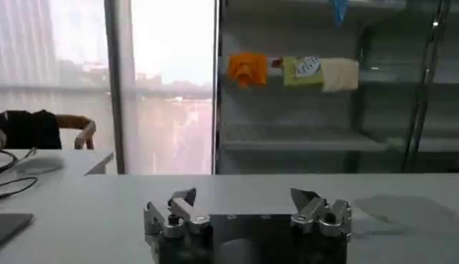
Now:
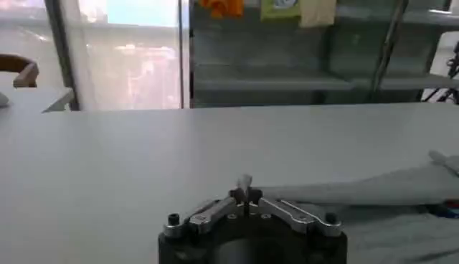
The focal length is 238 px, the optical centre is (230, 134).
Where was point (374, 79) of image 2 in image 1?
[409, 141]
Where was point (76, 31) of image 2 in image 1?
[130, 95]
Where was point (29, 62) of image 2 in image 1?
[89, 122]
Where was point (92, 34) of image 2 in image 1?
[143, 98]
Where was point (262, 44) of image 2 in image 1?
[291, 106]
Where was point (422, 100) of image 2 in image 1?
out of view
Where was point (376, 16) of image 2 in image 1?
[403, 79]
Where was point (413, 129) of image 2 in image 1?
[436, 206]
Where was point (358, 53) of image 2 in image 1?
[393, 112]
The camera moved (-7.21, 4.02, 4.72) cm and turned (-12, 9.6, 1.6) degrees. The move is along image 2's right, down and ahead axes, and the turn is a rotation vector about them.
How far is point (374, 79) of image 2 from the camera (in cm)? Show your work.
Same point in image 1: (409, 141)
Lens distortion: small
Without the rotation = (409, 141) rotated by (12, -9.6, -1.6) degrees = (355, 88)
Disparity in x = 355 - 374 = -19 px
Pixels from centre = 355 - 230 = 125 px
Depth = (focal length * move right - pixels from centre * move ahead) / disparity = (238 * (-7.21) - 125 * 4.72) / (-19) = (-1715.98 - 590) / (-19) = -2305.98 / (-19) = 121.4 cm
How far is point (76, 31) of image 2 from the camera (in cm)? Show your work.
Same point in image 1: (130, 95)
Lens distortion: small
Without the rotation = (130, 95) rotated by (12, -9.6, -1.6) degrees = (69, 38)
Disparity in x = 69 - 76 = -7 px, too small to triangulate
Estimated depth ≈ 139.2 cm
